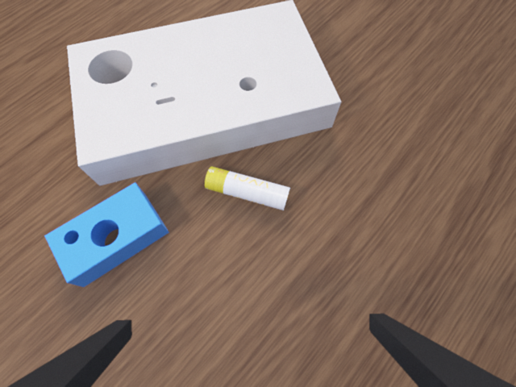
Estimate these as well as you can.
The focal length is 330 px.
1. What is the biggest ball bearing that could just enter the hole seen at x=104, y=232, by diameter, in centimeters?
2.0
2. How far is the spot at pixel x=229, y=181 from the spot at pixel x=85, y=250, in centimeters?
11.1
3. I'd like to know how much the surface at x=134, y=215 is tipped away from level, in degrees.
0
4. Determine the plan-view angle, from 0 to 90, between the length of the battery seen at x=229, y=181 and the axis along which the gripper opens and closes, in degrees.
18
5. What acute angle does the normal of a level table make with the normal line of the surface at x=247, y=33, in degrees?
0
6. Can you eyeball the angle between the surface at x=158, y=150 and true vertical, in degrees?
1
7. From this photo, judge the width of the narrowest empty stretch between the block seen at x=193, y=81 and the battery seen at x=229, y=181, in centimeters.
1.5
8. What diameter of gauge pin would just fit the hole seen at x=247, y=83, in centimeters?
1.4
